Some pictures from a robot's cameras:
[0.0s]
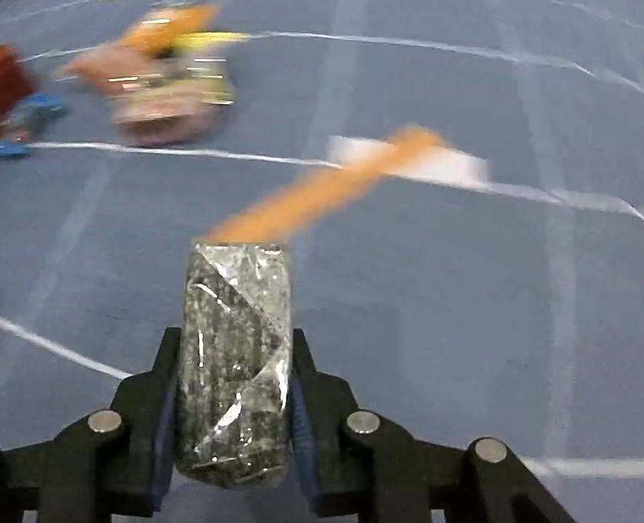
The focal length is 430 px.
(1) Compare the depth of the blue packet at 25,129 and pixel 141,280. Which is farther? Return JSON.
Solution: {"estimate": "blue packet at 25,129"}
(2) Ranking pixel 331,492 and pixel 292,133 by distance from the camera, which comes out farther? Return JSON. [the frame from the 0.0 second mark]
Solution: {"estimate": "pixel 292,133"}
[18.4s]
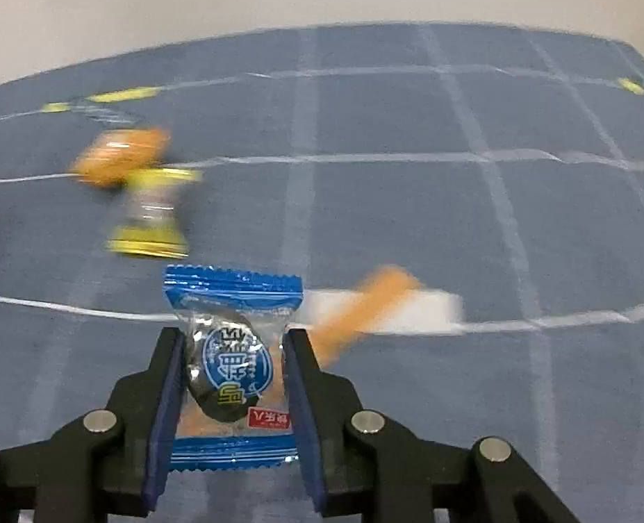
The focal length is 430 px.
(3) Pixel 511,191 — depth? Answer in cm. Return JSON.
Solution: {"estimate_cm": 25.2}
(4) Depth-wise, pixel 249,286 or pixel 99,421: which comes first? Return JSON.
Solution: {"estimate": "pixel 99,421"}
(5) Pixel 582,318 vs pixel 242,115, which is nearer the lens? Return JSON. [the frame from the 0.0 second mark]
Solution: {"estimate": "pixel 582,318"}
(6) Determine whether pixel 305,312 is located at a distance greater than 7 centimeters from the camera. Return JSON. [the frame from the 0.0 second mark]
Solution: {"estimate": true}
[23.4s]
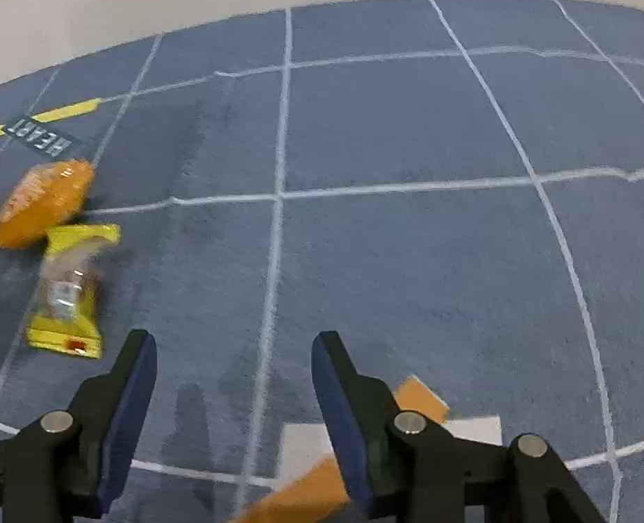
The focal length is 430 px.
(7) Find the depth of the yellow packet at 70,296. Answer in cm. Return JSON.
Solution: {"estimate_cm": 15.3}
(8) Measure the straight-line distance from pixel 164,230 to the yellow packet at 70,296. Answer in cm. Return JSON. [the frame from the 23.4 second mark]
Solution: {"estimate_cm": 5.9}
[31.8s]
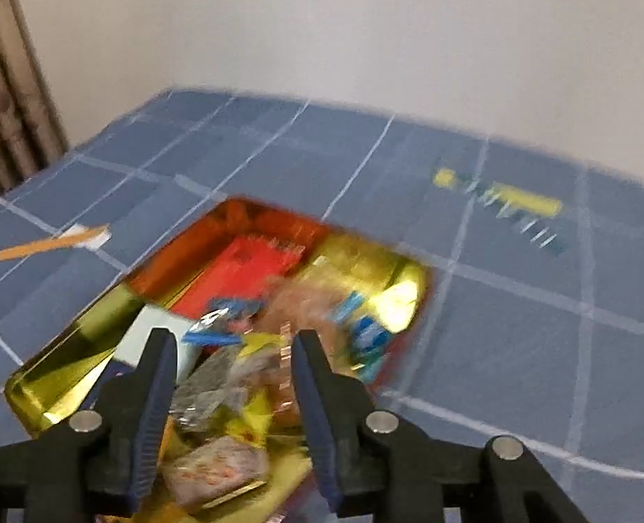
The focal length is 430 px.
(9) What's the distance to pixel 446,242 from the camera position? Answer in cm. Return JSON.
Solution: {"estimate_cm": 36.3}
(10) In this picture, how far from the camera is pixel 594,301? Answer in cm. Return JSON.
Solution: {"estimate_cm": 30.4}
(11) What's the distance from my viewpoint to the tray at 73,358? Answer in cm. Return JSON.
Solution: {"estimate_cm": 24.9}
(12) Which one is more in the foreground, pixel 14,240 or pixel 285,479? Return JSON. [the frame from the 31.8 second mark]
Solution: {"estimate": "pixel 285,479"}
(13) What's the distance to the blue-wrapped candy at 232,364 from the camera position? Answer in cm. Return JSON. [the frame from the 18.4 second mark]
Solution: {"estimate_cm": 11.1}
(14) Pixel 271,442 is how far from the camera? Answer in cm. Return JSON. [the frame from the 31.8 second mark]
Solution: {"estimate_cm": 23.8}
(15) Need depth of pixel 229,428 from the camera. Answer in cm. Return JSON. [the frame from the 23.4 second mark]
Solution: {"estimate_cm": 13.8}
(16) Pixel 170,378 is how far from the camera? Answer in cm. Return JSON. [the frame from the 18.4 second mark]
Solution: {"estimate_cm": 9.2}
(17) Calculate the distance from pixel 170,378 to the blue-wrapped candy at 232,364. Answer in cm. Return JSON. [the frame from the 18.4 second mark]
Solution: {"estimate_cm": 2.2}
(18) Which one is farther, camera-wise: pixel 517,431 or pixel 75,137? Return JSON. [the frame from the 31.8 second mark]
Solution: {"estimate": "pixel 75,137"}
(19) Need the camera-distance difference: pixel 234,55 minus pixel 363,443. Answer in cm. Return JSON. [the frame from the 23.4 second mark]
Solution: {"estimate_cm": 21.8}
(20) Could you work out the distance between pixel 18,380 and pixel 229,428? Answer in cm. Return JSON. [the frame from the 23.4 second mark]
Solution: {"estimate_cm": 10.4}
